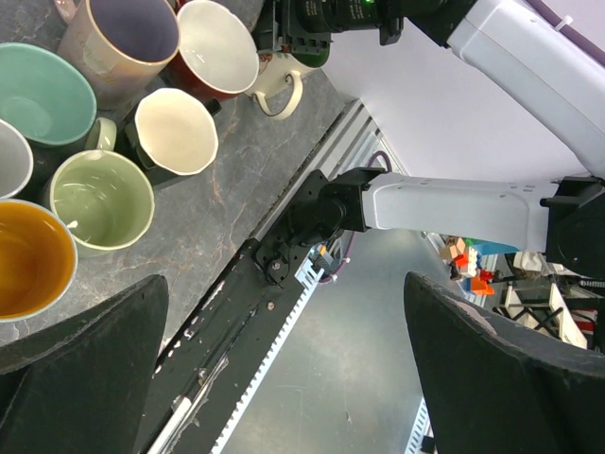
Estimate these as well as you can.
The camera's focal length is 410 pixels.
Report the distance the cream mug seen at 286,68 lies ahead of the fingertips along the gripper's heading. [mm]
413mm
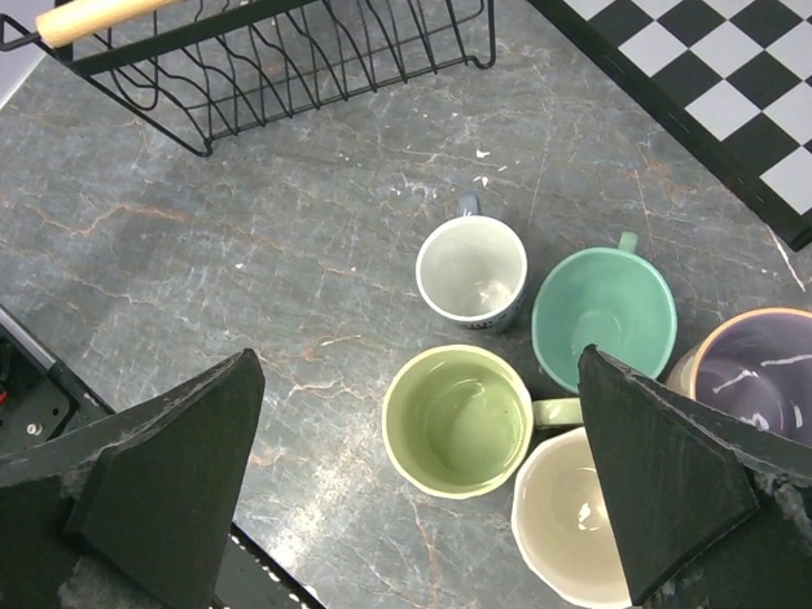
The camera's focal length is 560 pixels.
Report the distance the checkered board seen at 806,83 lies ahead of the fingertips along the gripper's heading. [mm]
275mm
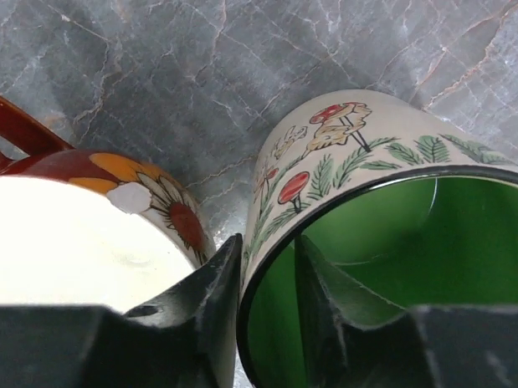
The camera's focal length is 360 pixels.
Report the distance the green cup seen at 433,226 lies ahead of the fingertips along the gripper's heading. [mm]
27mm
